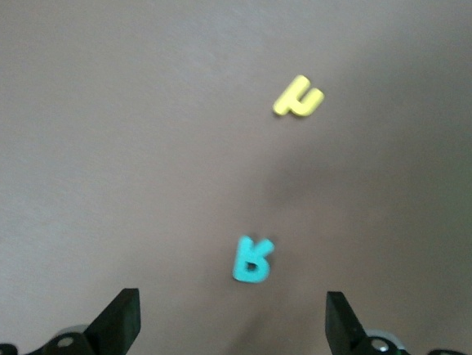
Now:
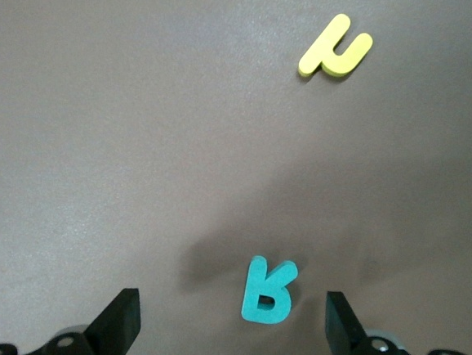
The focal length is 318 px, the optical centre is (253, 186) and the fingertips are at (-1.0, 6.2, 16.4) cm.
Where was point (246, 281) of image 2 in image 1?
[236, 253]
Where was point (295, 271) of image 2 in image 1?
[272, 246]
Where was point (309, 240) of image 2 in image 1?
[283, 224]
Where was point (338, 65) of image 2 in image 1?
[301, 109]
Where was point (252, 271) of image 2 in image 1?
[240, 246]
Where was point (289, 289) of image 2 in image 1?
[268, 258]
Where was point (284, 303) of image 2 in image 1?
[265, 268]
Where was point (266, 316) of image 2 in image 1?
[251, 277]
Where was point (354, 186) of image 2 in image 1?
[314, 187]
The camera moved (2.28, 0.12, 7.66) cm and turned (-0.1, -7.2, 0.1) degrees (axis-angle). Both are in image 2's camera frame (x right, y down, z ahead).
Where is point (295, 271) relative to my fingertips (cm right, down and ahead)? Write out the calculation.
Match in image 1: (272, 246)
Lens distortion: small
Corrected for the turn = (272, 246) rotated by (0.1, 7.2, -0.1) degrees = (313, 246)
Shift in y = 246 - 271 = -25 px
Pixels from centre = 246 - 186 = 60 px
Depth = (focal length * move down - pixels from centre * move ahead) / shift = (318 * 0.12 - 60 * 7.66) / (-25) = (38.16 - 459.6) / (-25) = -421.44 / (-25) = 16.9 cm
Right of the camera = (x - centre x) * depth / focal length = (295 - 253) * 16.9 / 318 = 2.2 cm
Down from the camera = (y - centre y) * depth / focal length = (271 - 186) * 16.9 / 318 = 4.5 cm
From the fingertips = (right, down, depth) - fingertips = (2.2, 4.5, 16.9) - (-1.0, 6.2, 16.4) = (3.2, -1.7, 0.5) cm
If I closed now, would that point be between the fingertips? maybe
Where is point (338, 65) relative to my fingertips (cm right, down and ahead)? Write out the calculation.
Match in image 1: (301, 109)
Lens distortion: small
Corrected for the turn = (301, 109) rotated by (0.1, 7.2, -0.1) degrees = (343, 106)
Shift in y = 106 - 65 = 41 px
Pixels from centre = 106 - 186 = -80 px
Depth = (focal length * move down - pixels from centre * move ahead) / shift = (318 * 0.12 - (-80) * 7.66) / 41 = (38.16 - (-612.8)) / 41 = 650.96 / 41 = 15.9 cm
Right of the camera = (x - centre x) * depth / focal length = (338 - 253) * 15.9 / 318 = 4.2 cm
Down from the camera = (y - centre y) * depth / focal length = (65 - 186) * 15.9 / 318 = -6.1 cm
From the fingertips = (right, down, depth) - fingertips = (4.2, -6.1, 15.9) - (-1.0, 6.2, 16.4) = (5.2, -12.3, -0.5) cm
If I closed now, would that point be between the fingertips? no
